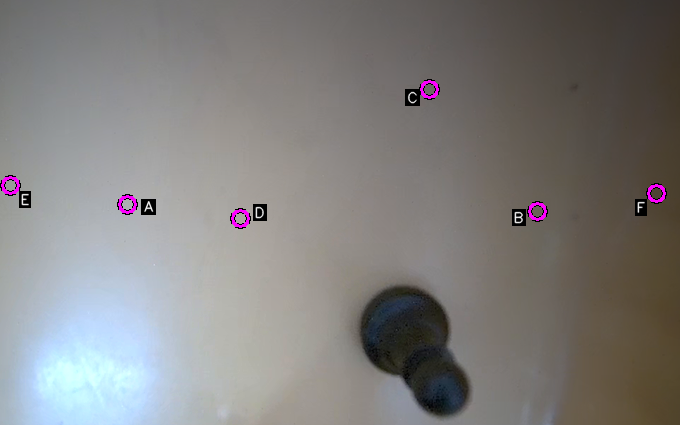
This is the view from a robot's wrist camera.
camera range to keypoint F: 9 cm.
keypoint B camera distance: 9 cm.
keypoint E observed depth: 7 cm.
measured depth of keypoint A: 8 cm.
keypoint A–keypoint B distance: 7 cm.
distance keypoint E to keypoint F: 11 cm.
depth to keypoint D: 8 cm.
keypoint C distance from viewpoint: 8 cm.
